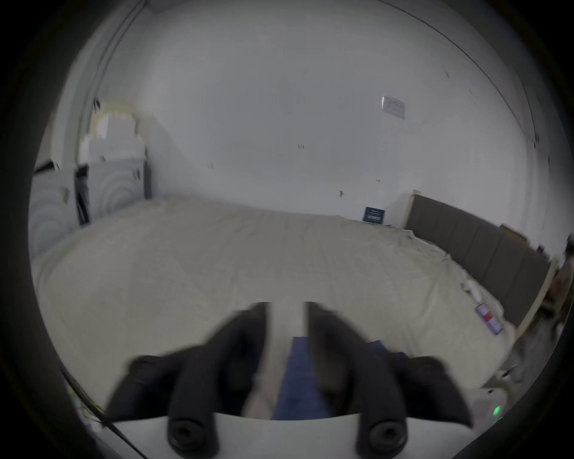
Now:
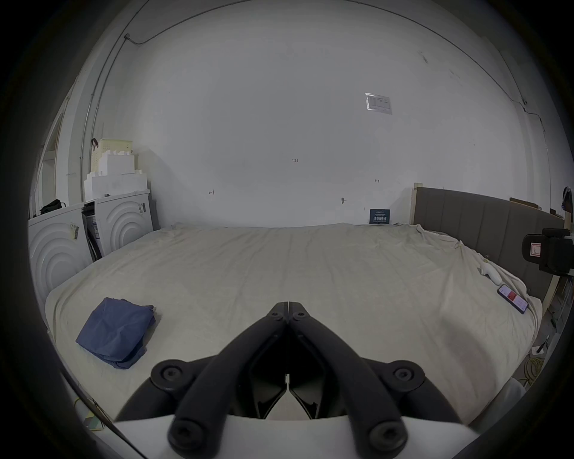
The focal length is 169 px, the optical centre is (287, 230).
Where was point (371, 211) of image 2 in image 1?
[367, 208]
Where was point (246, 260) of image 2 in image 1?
[241, 240]
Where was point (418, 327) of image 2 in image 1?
[403, 328]
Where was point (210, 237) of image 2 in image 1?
[204, 211]
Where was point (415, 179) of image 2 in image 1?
[414, 186]
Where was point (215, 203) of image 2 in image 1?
[212, 178]
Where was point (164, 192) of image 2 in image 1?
[161, 160]
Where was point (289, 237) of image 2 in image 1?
[285, 222]
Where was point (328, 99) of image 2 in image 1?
[344, 93]
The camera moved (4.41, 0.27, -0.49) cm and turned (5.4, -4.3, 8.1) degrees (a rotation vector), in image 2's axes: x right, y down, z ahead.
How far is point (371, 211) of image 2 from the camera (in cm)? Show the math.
In image 1: (367, 208)
Lens distortion: too large to triangulate
Depth by eye: about 116.8 cm
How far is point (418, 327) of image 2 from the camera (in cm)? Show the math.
In image 1: (403, 328)
Lens distortion: too large to triangulate
Depth by eye: about 26.7 cm
